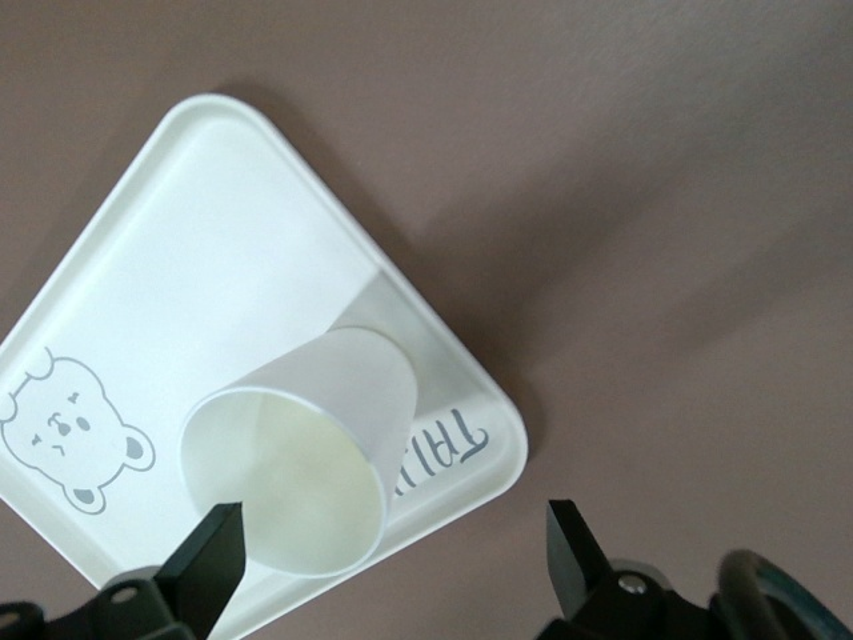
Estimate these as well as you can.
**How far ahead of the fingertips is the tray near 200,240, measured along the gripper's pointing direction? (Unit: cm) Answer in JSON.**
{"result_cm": 8.8}

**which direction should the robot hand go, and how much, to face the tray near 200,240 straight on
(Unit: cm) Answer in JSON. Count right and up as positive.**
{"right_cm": -9.5, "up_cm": 8.8}

